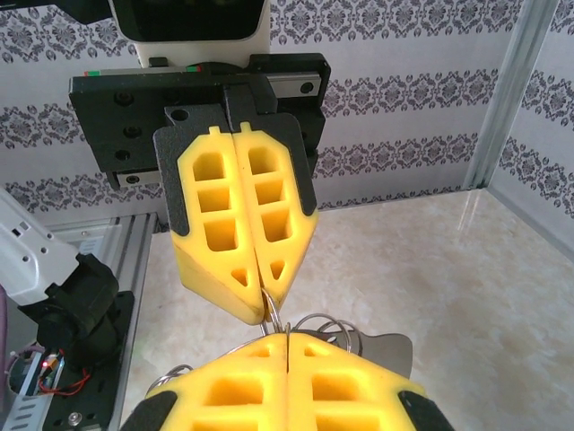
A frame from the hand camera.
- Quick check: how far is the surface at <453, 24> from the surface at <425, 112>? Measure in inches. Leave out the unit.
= 6.3
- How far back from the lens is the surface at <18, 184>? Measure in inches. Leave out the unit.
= 25.1
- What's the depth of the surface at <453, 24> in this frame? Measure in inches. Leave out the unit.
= 24.4
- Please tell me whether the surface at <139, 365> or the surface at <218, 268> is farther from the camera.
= surface at <139, 365>
